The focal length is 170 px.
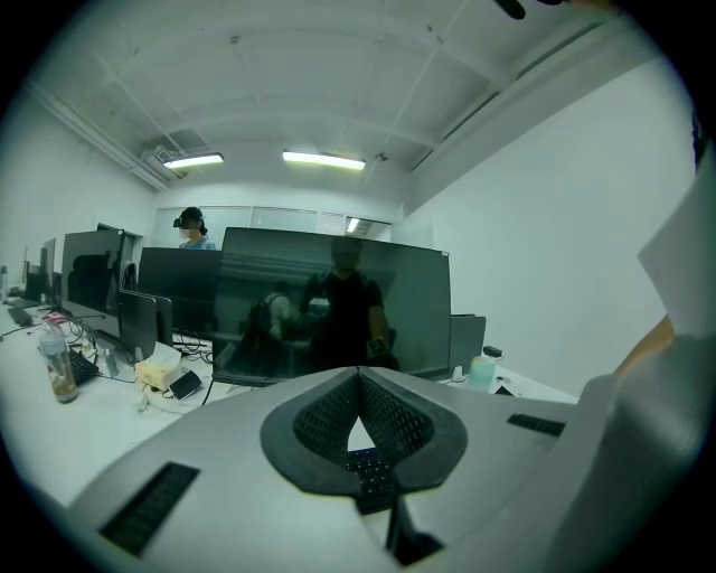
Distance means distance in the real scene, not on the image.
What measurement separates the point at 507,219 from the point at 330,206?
9.538ft

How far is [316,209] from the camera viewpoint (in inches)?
122.61

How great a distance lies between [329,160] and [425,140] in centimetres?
174.8

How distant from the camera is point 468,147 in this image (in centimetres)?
186.9

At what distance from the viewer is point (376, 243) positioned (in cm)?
44.8

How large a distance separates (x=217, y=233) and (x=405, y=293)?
12.492 feet

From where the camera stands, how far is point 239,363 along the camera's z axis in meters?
0.320

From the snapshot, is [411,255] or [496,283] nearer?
[411,255]

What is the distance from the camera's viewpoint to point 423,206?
9.696 feet

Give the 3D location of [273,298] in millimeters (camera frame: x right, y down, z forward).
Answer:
(-194, 33, 362)

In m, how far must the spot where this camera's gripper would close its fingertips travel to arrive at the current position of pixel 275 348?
0.320

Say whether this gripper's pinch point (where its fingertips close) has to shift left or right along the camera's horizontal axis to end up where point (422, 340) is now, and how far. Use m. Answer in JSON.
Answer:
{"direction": "right", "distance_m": 0.170}

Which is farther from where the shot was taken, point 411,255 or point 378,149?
point 378,149

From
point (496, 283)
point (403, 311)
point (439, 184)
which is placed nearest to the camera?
point (403, 311)

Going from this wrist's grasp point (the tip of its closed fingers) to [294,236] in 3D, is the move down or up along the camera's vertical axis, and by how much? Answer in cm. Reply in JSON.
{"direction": "up", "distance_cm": 16.9}

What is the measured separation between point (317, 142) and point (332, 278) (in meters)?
3.555

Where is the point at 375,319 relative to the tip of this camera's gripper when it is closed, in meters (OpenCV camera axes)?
(0.034, 0.036, 0.308)

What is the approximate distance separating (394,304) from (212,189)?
4281 mm

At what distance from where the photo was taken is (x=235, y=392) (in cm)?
37.8

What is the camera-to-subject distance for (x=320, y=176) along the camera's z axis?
307.3 centimetres

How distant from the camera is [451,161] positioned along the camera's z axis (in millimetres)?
2251

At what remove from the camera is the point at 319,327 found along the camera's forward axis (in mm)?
379

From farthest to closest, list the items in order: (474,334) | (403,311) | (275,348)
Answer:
(474,334), (403,311), (275,348)

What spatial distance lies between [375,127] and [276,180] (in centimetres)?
208.8

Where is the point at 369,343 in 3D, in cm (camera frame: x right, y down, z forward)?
(2.7, 14.6, 40.6)

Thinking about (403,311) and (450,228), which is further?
(450,228)

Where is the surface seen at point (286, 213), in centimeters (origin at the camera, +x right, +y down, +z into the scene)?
(-139.0, -137.2, 300.6)
